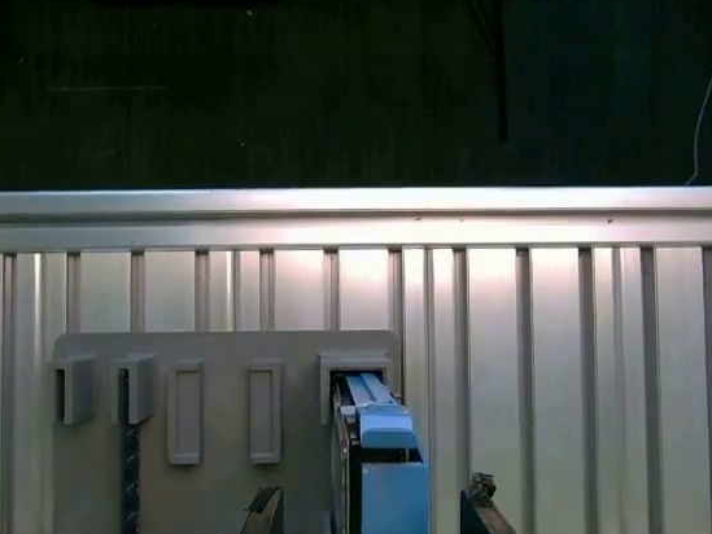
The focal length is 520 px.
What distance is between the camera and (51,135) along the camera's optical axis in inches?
43.71

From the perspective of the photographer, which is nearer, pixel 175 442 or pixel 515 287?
pixel 175 442

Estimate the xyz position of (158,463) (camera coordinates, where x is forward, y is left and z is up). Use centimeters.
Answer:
(29.2, 11.6, -11.5)

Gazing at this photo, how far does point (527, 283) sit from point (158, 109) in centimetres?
102.9

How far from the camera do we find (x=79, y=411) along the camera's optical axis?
0.913 ft

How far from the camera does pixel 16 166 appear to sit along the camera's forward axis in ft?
3.62

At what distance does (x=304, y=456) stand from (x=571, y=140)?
1.10 metres

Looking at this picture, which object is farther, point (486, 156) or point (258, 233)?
point (486, 156)

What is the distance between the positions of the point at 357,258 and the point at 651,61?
121.9cm

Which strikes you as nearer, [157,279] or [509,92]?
[157,279]

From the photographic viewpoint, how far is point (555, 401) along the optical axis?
12.51 inches

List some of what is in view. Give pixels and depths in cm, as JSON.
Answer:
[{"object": "flat silver blue-railed disk", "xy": [379, 419], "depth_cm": 15.7}]

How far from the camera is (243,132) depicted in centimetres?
113.2

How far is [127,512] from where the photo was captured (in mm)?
275

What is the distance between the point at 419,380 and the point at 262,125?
93.8 centimetres

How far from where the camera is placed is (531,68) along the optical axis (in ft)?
3.91

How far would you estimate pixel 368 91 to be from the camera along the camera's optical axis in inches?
45.49

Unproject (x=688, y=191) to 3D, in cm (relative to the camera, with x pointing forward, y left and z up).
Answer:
(33.0, -20.9, 4.8)
